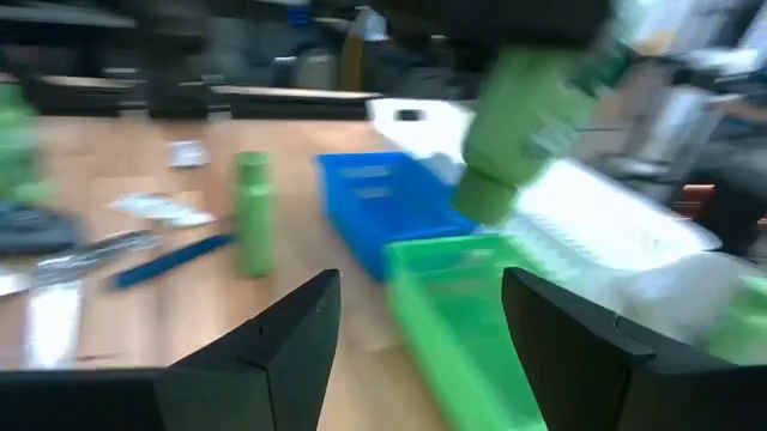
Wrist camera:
Asked to hand over the right-hand one of the two as seen in the picture, which would you give, the green bottle at pixel x=254, y=199 or the cap at pixel x=483, y=196?
The cap
Moving straight from the camera at a steady speed, which of the green bottle at pixel x=254, y=199 or the cap at pixel x=483, y=196 would be reached later?
The green bottle
Making a collage where they overlap and the real depth order is kept, which of the cap at pixel x=483, y=196 or the green bottle at pixel x=254, y=199 goes in front?
The cap
Which direction would be a mistaken instruction for sliding from the cap at pixel x=483, y=196 over to the green bottle at pixel x=254, y=199 in this image, left or right?
Right
